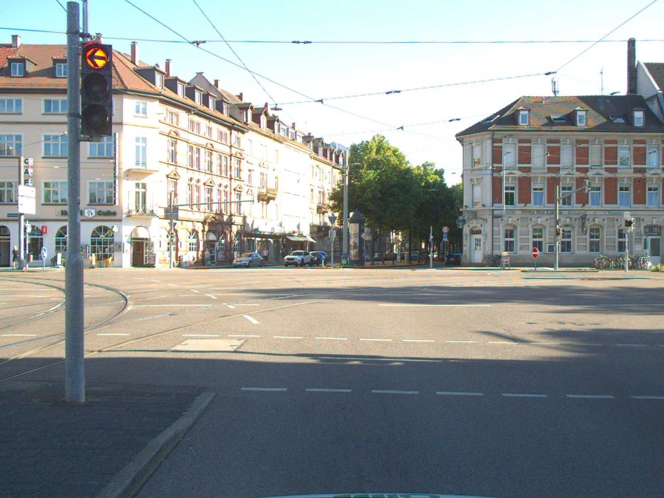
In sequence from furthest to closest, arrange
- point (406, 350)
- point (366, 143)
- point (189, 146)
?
1. point (366, 143)
2. point (189, 146)
3. point (406, 350)

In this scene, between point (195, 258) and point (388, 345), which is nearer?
point (388, 345)

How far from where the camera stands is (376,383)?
741 cm

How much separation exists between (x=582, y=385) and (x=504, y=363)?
1.34 metres

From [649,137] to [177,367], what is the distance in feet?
192

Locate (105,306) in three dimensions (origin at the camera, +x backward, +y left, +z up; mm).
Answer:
(-15935, 5336, -1291)

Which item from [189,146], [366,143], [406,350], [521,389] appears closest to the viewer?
[521,389]

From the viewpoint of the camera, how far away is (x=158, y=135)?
59.2 m

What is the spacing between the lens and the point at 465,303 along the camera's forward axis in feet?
56.5

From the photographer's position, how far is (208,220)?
6783 cm

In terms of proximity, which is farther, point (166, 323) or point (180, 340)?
point (166, 323)

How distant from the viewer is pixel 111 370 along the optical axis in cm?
778

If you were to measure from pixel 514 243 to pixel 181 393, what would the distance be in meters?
54.0

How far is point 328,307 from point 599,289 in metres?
11.4

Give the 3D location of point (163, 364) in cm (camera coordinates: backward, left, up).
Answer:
(-805, 200, -131)

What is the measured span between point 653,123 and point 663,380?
57.0 m

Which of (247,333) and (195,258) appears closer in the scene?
(247,333)

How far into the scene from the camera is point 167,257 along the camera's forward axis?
61.2m

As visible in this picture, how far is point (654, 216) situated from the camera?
5723cm

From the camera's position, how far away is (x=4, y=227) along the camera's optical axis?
59.6 metres

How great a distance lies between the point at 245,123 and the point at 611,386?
237 ft

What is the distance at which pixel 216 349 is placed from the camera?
923 cm

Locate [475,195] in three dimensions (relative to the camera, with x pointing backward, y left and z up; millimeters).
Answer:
(-58937, -12736, 4533)
